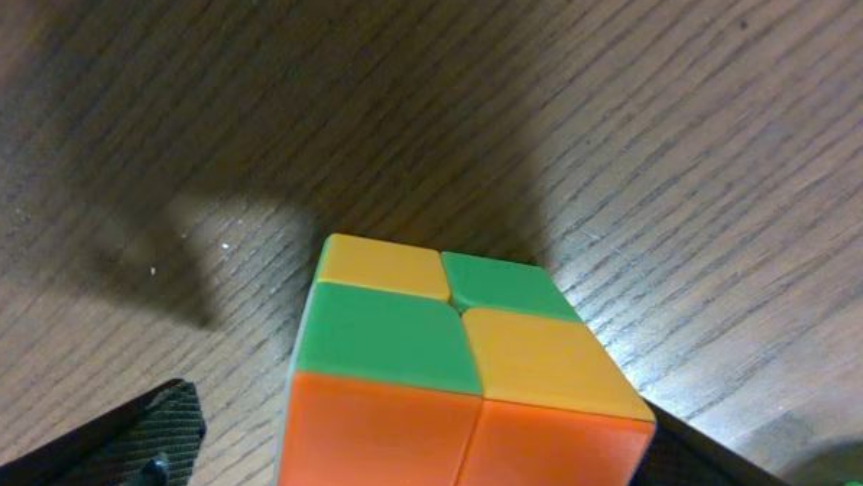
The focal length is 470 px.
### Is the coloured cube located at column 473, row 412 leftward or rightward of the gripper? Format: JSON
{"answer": "right"}

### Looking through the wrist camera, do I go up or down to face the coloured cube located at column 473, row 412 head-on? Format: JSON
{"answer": "up"}

